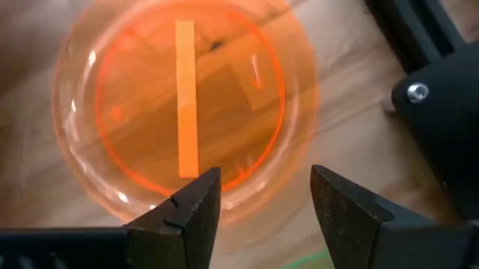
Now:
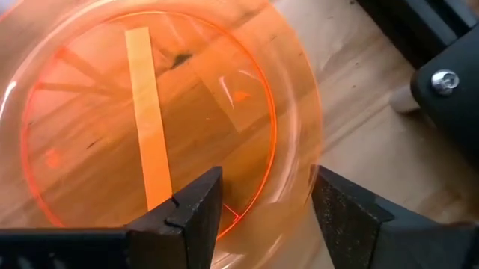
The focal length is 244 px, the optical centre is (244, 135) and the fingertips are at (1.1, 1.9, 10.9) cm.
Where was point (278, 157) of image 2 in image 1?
[280, 134]
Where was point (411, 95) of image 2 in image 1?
[391, 100]
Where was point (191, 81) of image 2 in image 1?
[221, 65]
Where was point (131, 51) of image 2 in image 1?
[179, 35]
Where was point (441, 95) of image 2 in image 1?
[412, 103]
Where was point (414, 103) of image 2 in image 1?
[393, 107]
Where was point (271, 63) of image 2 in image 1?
[285, 58]
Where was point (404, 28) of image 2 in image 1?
[402, 41]
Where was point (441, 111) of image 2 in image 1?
[410, 116]
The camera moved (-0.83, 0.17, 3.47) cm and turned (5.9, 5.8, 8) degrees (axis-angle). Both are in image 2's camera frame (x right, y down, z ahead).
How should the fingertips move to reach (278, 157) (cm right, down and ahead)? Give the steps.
In image 1: (280, 134)
Lens distortion: small
With the camera's turn undone = (280, 134) rotated by (-5.9, -5.8, -8) degrees = (256, 156)
Parallax in x = 256 - 278 = -22 px
Pixels from centre = 256 - 244 = 12 px
Depth = (focal length * move right - pixels from centre * move ahead) / parallax = (244 * (-0.83) - 12 * 3.47) / (-22) = (-202.52 - 41.64) / (-22) = -244.16 / (-22) = 11.1 cm
Right of the camera = (x - centre x) * depth / focal length = (278 - 244) * 11.1 / 244 = 1.5 cm
Down from the camera = (y - centre y) * depth / focal length = (157 - 135) * 11.1 / 244 = 1.0 cm
From the fingertips = (right, down, depth) - fingertips = (1.5, 1.0, 11.1) - (1.1, 1.9, 10.9) = (0.4, -0.9, 0.2) cm
Between the fingers? yes
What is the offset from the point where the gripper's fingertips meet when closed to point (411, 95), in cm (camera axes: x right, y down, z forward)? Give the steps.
In image 1: (391, 100)
Lens distortion: small
With the camera's turn undone = (391, 100) rotated by (-5.9, -5.8, -8) degrees = (354, 109)
Parallax in x = 354 - 411 = -57 px
Pixels from centre = 354 - 244 = 110 px
Depth = (focal length * move right - pixels from centre * move ahead) / parallax = (244 * (-0.83) - 110 * 3.47) / (-57) = (-202.52 - 381.7) / (-57) = -584.22 / (-57) = 10.2 cm
Right of the camera = (x - centre x) * depth / focal length = (411 - 244) * 10.2 / 244 = 7.0 cm
Down from the camera = (y - centre y) * depth / focal length = (95 - 135) * 10.2 / 244 = -1.7 cm
From the fingertips = (right, down, depth) - fingertips = (7.0, -1.7, 10.2) - (1.1, 1.9, 10.9) = (5.9, -3.6, -0.7) cm
Between the fingers? no
